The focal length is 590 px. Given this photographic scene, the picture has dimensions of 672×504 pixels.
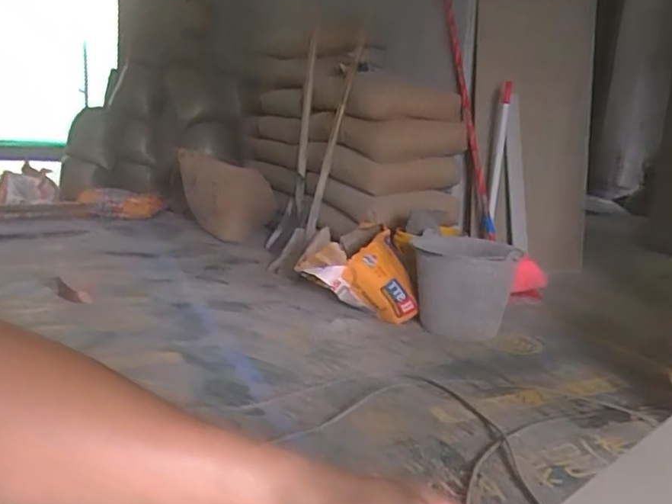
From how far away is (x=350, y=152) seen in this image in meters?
2.193

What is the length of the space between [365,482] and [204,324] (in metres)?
1.439

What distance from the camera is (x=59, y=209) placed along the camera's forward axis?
2636mm

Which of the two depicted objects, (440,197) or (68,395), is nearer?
(68,395)

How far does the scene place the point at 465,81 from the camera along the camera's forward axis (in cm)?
207.3

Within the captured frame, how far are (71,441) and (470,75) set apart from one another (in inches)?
76.56

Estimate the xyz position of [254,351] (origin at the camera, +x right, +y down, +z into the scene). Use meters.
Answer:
(-0.207, 0.255, 1.505)

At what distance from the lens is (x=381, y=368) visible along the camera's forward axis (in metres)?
1.420

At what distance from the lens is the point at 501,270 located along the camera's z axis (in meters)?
1.545

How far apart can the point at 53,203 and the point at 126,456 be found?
2.645 metres

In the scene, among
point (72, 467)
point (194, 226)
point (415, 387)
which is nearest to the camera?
point (72, 467)

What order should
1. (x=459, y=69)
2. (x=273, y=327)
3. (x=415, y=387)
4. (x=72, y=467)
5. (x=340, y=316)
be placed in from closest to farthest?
1. (x=72, y=467)
2. (x=415, y=387)
3. (x=273, y=327)
4. (x=340, y=316)
5. (x=459, y=69)

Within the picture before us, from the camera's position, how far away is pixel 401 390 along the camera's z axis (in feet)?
4.283

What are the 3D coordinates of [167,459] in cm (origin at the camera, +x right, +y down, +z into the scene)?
(-9.1, 11.2, 31.9)

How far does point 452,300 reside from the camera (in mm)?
1649

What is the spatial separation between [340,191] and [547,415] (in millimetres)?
1224

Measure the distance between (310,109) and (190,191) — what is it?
709mm

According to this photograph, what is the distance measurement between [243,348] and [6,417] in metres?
1.243

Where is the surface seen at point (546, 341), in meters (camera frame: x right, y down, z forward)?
(0.604, 0.258, 1.674)

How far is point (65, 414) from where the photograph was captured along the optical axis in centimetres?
31.1

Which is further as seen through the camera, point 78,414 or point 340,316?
point 340,316

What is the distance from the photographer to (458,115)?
2147 mm

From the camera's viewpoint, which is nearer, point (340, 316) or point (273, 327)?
point (273, 327)
